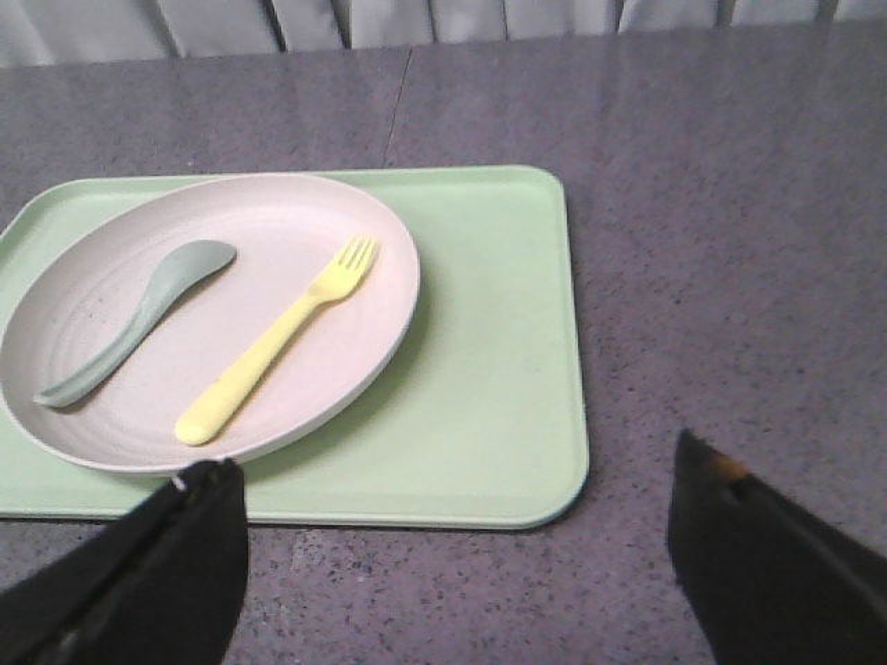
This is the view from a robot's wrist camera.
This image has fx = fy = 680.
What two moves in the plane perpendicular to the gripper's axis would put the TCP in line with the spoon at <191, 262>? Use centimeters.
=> left: 16; down: 4
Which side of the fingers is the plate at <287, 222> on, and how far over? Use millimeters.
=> left: 105
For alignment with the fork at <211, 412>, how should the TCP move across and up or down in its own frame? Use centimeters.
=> left: 12; down: 9
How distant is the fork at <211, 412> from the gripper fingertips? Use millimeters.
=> 253
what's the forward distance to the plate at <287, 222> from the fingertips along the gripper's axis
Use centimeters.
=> 34
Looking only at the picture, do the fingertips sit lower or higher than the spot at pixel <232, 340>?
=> lower
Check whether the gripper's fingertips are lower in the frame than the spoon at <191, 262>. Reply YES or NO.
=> YES
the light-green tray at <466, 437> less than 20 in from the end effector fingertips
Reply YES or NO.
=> YES
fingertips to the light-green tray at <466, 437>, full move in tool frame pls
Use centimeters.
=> right: 1; down: 10; forward: 19
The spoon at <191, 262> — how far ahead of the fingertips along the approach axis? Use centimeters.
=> 30
